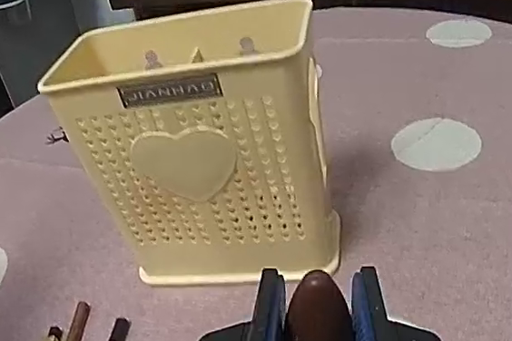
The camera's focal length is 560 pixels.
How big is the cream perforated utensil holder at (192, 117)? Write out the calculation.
True size ≈ 16.7 cm
Edges: (171, 17), (208, 283)
Size in pixels = √((208 − 171)² + (283 − 17)²) = 269 px
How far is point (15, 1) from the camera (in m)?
0.849
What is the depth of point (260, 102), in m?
0.263
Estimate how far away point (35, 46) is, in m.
0.999
